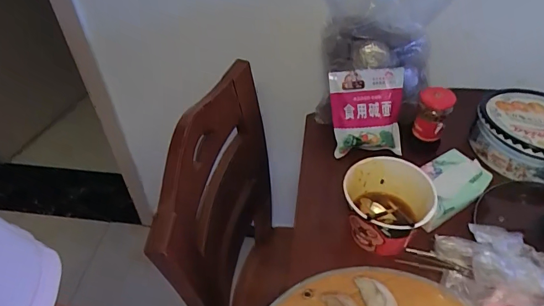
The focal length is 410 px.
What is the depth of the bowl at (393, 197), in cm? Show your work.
Edge pixels: (388, 156), (388, 255)
Physical size: about 16.7 cm
Size in the image = 255 - 156 = 99 px
Distance from the camera = focal length * physical size / size in the image = 410 * 16.7 / 99 = 69.2 cm
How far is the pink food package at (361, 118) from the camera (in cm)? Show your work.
Edge pixels: (366, 69), (366, 150)
Physical size: about 16.5 cm
Size in the image = 150 - 69 = 81 px
Distance from the camera = focal length * physical size / size in the image = 410 * 16.5 / 81 = 83.5 cm
